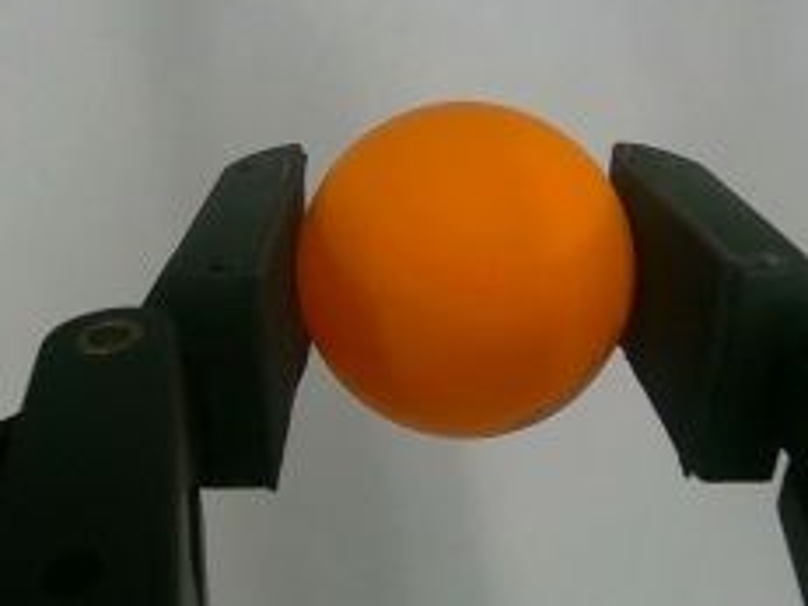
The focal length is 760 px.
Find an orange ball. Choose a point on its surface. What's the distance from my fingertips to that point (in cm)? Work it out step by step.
Where the fingertips would meet: at (464, 268), depth ≈ 11.2 cm
Orange ball: at (463, 246), depth ≈ 8.7 cm
Ahead = object depth − fingertip depth = 8.7 − 11.2 = -2.5 cm
Right of the fingertips ≈ -0.2 cm
Down from the fingertips ≈ -0.4 cm
Straight-line distance = √(ahead² + right² + down²) = √((-2.5)² + (-0.2)² + (-0.4)²) = 2.5 cm
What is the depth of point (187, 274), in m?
0.076
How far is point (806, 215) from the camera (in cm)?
24.0
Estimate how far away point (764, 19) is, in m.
0.248
